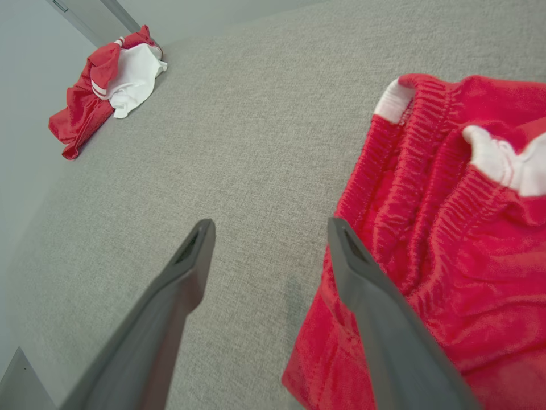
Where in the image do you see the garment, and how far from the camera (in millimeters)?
(493, 257), 112 millimeters

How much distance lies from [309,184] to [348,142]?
3.9cm

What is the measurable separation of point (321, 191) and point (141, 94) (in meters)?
0.32

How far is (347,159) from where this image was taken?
18.3 cm

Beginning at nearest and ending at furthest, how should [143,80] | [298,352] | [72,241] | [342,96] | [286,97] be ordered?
[298,352], [342,96], [286,97], [72,241], [143,80]

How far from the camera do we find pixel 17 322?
325mm

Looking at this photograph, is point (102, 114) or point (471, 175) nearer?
point (471, 175)

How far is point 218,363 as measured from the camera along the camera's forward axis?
0.556 feet

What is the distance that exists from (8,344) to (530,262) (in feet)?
3.77

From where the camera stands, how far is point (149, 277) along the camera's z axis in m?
0.22

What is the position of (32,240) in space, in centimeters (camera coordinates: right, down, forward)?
(-34.0, 5.0, 37.4)

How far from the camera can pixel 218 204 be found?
21.9cm

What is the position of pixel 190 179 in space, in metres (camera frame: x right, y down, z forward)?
(-0.074, -0.023, 0.249)

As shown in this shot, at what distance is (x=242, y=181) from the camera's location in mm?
217

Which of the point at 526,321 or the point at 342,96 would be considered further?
the point at 342,96

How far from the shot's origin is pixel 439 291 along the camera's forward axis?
0.11 meters

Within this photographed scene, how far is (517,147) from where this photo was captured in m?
0.11

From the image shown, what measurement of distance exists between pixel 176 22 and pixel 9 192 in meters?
0.65
